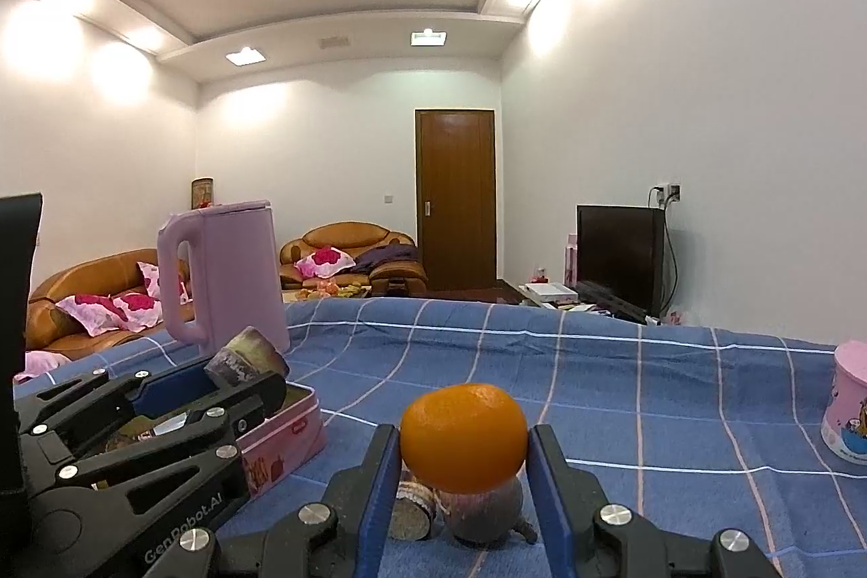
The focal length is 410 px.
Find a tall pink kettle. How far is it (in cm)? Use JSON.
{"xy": [235, 281], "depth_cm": 46.6}
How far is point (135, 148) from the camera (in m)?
2.596
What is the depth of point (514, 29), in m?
3.184
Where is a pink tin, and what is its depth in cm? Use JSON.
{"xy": [287, 440], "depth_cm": 27.7}
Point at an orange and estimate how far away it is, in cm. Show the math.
Location: (461, 434)
Edge pixels: (401, 442), (527, 435)
Size in pixels = sqrt((527 - 401)**2 + (442 - 435)**2) = 126 px
Actual size ~ 3.7 cm
Distance from the camera = focal length * actual size / size in pixels = 410 * 3.7 / 126 = 12.0 cm
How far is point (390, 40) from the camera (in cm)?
341.3
